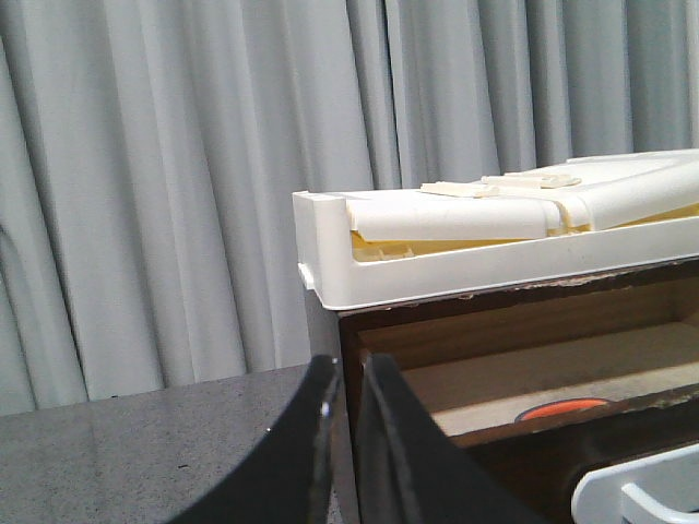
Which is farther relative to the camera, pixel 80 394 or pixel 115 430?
pixel 80 394

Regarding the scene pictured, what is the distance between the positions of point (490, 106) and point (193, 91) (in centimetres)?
48.7

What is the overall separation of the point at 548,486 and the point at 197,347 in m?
0.713

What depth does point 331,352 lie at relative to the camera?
1.265 feet

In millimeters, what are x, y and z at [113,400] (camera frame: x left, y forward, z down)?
(363, 832, 245)

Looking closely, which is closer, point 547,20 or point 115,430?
point 115,430

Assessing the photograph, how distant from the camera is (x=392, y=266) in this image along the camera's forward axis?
1.135 ft

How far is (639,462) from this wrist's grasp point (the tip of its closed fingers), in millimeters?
170

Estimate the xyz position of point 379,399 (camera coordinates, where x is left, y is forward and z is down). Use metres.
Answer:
(-0.005, 0.090, 0.027)

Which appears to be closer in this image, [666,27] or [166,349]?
[166,349]

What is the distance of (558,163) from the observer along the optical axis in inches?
37.50

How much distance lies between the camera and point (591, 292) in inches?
14.11

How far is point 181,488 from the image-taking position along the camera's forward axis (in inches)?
22.24

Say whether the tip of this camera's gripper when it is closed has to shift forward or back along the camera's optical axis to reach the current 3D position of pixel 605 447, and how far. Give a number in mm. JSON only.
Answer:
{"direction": "forward", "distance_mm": 106}

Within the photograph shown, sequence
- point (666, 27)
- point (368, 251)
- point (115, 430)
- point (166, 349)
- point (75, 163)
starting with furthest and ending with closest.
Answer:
point (666, 27)
point (166, 349)
point (75, 163)
point (115, 430)
point (368, 251)

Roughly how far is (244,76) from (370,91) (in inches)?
7.80

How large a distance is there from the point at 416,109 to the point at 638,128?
47.1 cm

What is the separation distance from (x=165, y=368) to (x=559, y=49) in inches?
33.23

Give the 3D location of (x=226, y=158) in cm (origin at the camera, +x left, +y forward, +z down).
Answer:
(19.6, 85.7, -13.0)

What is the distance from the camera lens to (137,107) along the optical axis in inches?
32.05

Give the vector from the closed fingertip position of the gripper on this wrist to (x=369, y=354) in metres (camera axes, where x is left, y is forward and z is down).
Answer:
(-0.013, 0.233, 0.041)

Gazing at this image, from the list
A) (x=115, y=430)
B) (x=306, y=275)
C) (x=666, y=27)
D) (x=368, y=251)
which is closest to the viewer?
(x=368, y=251)

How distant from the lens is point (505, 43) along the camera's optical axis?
904 millimetres

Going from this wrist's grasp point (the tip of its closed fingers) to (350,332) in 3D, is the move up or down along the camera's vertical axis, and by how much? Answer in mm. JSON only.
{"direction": "down", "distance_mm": 25}

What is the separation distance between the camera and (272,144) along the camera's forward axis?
83.8cm

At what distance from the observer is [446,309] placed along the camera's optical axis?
0.346m

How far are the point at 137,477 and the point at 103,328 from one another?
300 millimetres
